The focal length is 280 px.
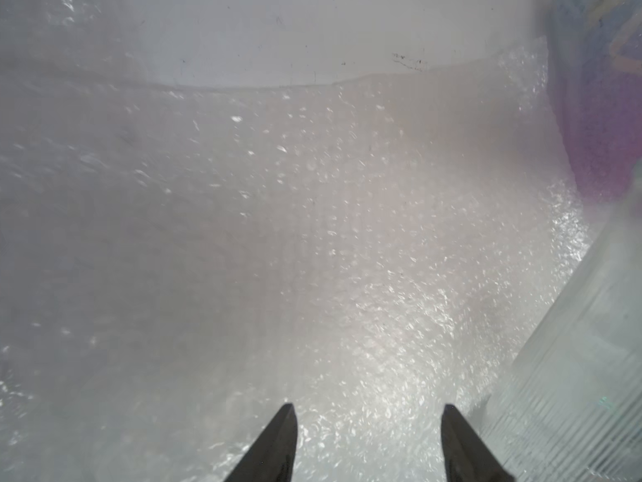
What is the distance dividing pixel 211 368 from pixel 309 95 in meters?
0.18

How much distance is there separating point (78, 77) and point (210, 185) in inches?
3.03

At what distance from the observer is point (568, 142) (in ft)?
1.00

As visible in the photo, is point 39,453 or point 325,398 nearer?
point 39,453

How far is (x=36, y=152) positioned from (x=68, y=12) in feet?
0.23

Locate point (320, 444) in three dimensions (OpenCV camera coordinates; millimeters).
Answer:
(0, 124, 178)

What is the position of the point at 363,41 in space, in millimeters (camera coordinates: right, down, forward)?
(35, -147, 220)

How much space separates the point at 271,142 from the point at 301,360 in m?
0.13

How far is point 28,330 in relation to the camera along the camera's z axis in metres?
0.14

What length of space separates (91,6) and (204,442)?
22.6 centimetres

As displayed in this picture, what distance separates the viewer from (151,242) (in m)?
0.16

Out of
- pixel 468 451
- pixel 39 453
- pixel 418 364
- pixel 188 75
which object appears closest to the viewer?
pixel 468 451

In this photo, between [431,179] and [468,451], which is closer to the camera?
[468,451]

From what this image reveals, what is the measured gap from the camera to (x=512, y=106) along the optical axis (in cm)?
27.9

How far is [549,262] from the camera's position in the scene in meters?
0.28

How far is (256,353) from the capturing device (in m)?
0.17

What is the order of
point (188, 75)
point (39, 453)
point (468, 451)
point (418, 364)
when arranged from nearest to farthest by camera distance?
point (468, 451) < point (39, 453) < point (188, 75) < point (418, 364)

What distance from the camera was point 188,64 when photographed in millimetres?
173

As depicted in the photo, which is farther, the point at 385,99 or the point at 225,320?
the point at 385,99

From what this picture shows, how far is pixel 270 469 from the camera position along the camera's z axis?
0.07m

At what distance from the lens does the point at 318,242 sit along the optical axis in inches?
7.43

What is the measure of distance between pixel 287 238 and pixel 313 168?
0.162 feet

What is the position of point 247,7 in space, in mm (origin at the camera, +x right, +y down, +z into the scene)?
(-47, -144, 190)
